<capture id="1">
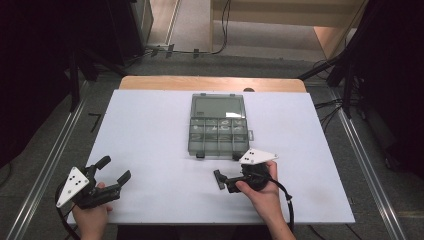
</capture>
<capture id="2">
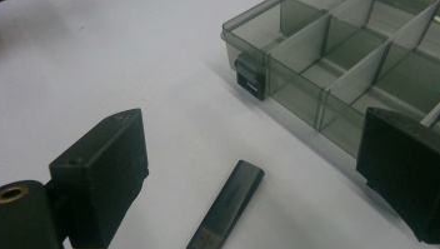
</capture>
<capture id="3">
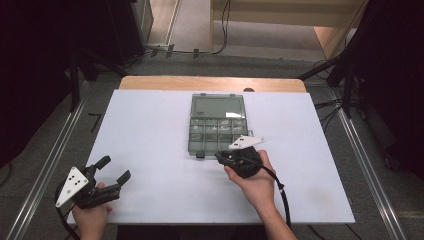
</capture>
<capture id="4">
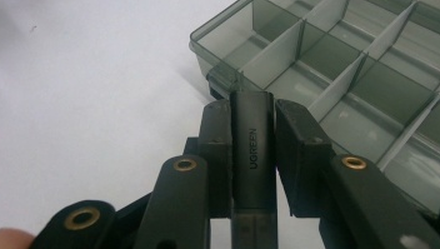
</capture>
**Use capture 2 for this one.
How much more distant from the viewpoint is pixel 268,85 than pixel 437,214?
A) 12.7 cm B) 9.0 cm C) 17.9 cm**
A

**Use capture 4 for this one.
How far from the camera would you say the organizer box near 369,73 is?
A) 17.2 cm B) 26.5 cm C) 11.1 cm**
A

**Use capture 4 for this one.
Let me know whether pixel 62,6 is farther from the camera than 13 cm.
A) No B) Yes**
B

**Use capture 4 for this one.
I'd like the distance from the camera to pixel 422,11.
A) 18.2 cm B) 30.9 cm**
A

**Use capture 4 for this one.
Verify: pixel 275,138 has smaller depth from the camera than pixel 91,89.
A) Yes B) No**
A

